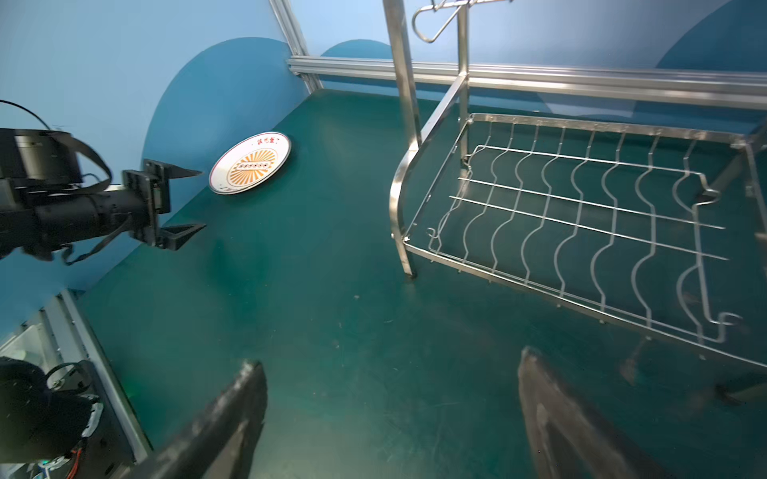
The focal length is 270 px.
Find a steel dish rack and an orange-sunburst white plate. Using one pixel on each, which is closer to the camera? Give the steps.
Steel dish rack: at (576, 202), depth: about 38.0 cm
Orange-sunburst white plate: at (254, 158), depth: about 64.6 cm
Compare the depths: 38.0 < 64.6
Closer: steel dish rack
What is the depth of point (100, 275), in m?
0.545
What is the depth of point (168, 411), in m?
0.339
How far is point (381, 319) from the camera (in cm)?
34.5
